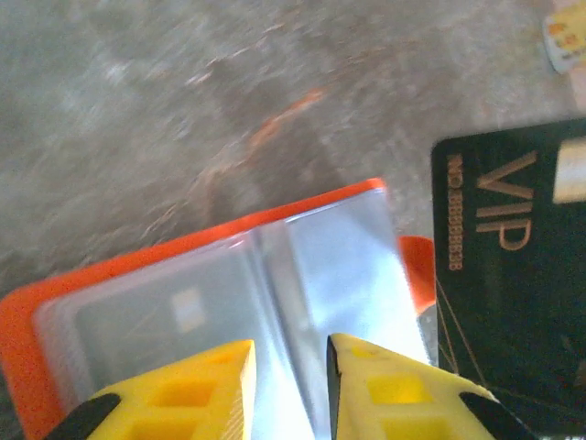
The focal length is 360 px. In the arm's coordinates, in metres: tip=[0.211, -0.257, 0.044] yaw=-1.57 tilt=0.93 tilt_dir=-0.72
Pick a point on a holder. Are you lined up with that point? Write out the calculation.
Holder: at (16, 357)
Spot straight below the gripper: (226, 342)
Offset right in the picture ≈ -0.056 m
Offset up in the picture ≈ 0.001 m
Picture right, in the arm's axes = (cos(yaw), sin(yaw)) = (cos(-1.57), sin(-1.57)) = (0.001, -1.000)
Picture up, in the arm's axes = (-sin(yaw), cos(yaw)) = (1.000, 0.001)
Move = offset right · picture right + offset up · picture up = -0.056 · (0.001, -1.000) + 0.001 · (1.000, 0.001) = (0.001, 0.056) m
Goal = tip + move = (0.211, -0.257) + (0.001, 0.056) = (0.212, -0.201) m
Distance to move = √(0.001² + 0.056²) = 0.056 m
Lined up (within 0.02 m)? 0.056 ≥ 0.02, so no
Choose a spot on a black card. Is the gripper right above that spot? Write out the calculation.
Black card: at (513, 276)
Spot straight below the gripper: (226, 342)
Offset right in the picture ≈ 0.024 m
Offset up in the picture ≈ 0.019 m
Picture right, in the arm's axes = (cos(yaw), sin(yaw)) = (cos(-1.57), sin(-1.57)) = (0.001, -1.000)
Picture up, in the arm's axes = (-sin(yaw), cos(yaw)) = (1.000, 0.001)
Move = offset right · picture right + offset up · picture up = 0.024 · (0.001, -1.000) + 0.019 · (1.000, 0.001) = (0.019, -0.024) m
Goal = tip + move = (0.211, -0.257) + (0.019, -0.024) = (0.230, -0.281) m
Distance to move = √(0.019² + (-0.024)²) = 0.031 m
Lined up (within 0.02 m)? 0.031 ≥ 0.02, so no
